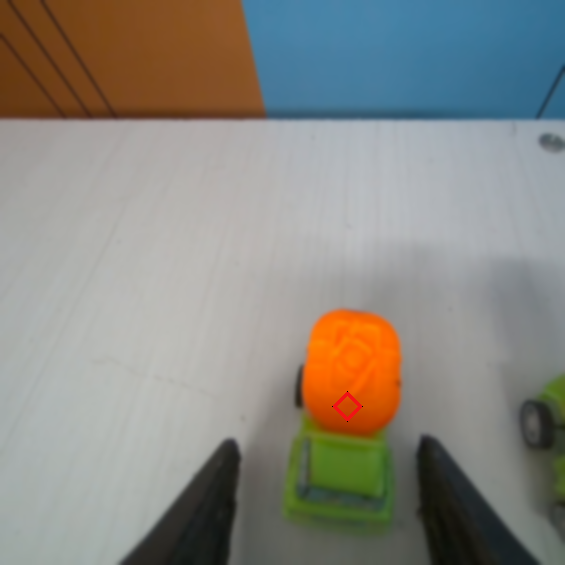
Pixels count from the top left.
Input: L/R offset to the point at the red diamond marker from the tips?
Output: Right by 0.2 inches
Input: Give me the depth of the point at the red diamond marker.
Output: Around 3.0 inches
